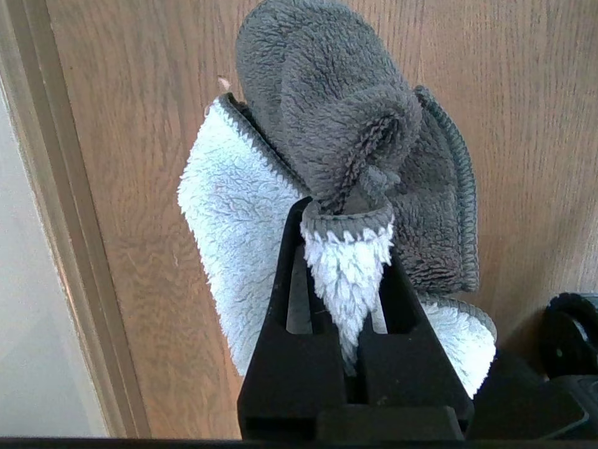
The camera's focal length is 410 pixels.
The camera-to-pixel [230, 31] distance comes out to 406 millimetres.
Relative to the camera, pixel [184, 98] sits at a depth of 432 millimetres.
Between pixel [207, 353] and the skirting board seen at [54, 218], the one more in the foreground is the skirting board seen at [54, 218].
